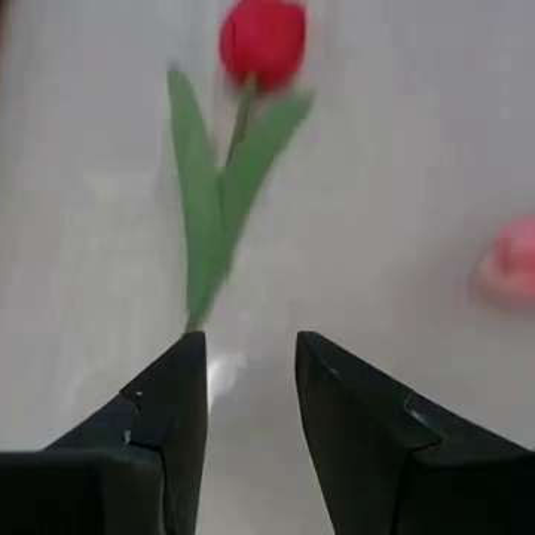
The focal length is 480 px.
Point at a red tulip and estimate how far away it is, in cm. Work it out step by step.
Pixel: (263, 31)
Endpoints: (220, 45), (303, 45)
Size in pixels = 303 - 220 = 83 px
Physical size ≈ 3.4 cm
Distance from the camera = focal length * physical size / size in pixels = 480 * 3.4 / 83 = 19.7 cm
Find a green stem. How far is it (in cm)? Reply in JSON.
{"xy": [250, 89], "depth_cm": 20.0}
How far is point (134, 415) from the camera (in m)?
0.07
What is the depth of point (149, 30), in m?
0.22
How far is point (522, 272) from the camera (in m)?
0.15
